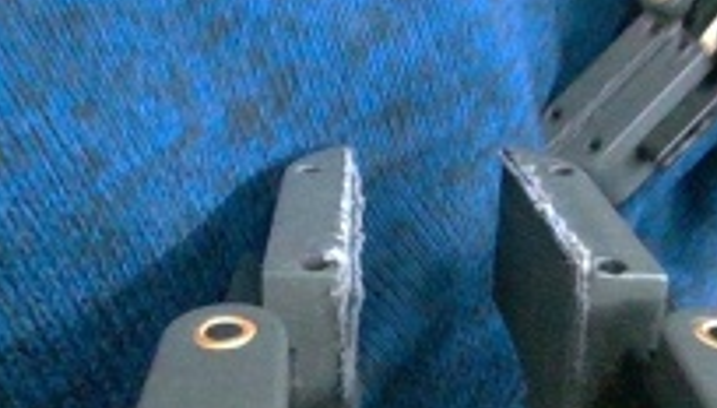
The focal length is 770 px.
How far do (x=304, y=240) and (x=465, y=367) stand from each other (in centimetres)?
4.7

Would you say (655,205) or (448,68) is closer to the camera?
(448,68)

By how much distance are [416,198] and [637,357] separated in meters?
0.059

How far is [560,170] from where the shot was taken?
10.3 cm

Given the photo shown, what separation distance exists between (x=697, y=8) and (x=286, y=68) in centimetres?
11.0

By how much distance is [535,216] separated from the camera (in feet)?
0.299

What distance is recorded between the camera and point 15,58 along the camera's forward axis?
0.268ft

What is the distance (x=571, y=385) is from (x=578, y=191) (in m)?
0.026

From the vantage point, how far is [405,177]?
5.10 inches

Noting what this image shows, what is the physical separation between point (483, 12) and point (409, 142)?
1.47 inches

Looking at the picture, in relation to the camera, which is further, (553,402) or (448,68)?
(448,68)

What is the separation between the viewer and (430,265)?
12.8 centimetres

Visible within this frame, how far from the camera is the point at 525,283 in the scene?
0.307ft

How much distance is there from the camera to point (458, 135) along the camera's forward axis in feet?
0.454

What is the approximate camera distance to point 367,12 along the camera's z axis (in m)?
0.129

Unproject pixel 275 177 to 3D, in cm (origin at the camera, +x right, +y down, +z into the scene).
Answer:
(-1.2, -0.4, 10.9)

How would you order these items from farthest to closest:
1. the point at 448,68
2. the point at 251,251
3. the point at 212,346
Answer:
the point at 448,68
the point at 251,251
the point at 212,346

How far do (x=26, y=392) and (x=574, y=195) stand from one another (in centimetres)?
6.7

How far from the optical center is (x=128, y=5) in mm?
92

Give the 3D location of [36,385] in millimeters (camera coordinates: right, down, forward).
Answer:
(-35, 20, 84)

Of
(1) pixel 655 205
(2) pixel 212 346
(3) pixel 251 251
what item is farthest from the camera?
(1) pixel 655 205

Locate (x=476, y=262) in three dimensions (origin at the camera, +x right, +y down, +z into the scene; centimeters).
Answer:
(2.1, 1.0, 13.4)

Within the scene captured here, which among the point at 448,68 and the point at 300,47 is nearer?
the point at 300,47
